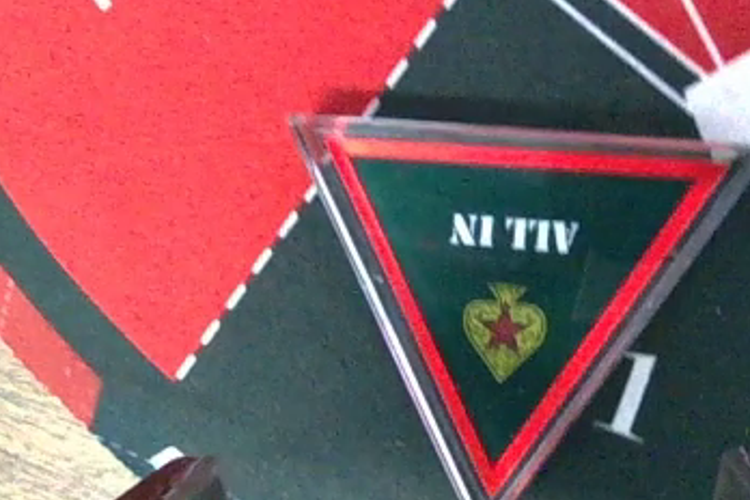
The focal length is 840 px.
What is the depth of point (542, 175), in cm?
12.8
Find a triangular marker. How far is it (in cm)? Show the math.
Pixel: (516, 255)
Opposite edges: (319, 117), (627, 345)
Size in the image = √((627 − 319)² + (345 − 117)²) = 383 px
Real size ≈ 5.8 cm
Distance from the camera = focal length × real size ÷ size in the image = 840 × 5.8 ÷ 383 = 12.7 cm
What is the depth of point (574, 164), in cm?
12.7
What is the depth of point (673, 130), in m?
0.125
